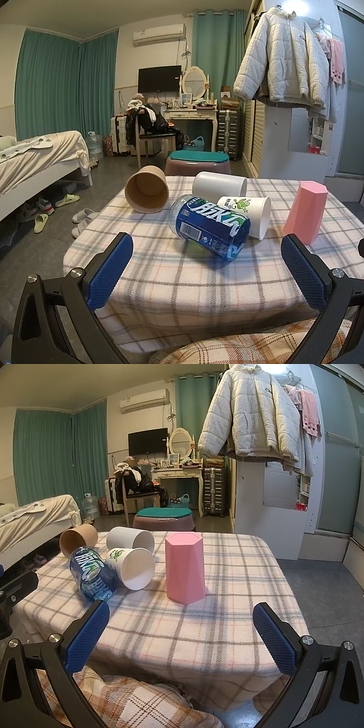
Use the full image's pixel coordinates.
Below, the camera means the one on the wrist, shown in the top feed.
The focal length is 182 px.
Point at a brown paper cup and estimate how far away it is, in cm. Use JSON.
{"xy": [147, 189], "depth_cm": 39.7}
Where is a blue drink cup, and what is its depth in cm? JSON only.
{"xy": [210, 227], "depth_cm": 22.7}
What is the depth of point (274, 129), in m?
1.206
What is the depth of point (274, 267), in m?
0.224
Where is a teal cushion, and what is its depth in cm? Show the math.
Location: (198, 156)
Endpoints: (170, 154), (228, 158)
Span in pixels = √((228 - 170)² + (158 - 154)²) = 58 px
True span ≈ 31.0 cm
Distance from the camera = focal length · true span / span in pixels = 182 · 31.0 / 58 = 97.3 cm
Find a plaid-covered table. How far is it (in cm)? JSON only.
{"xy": [184, 276], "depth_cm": 21.4}
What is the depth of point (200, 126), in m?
2.539
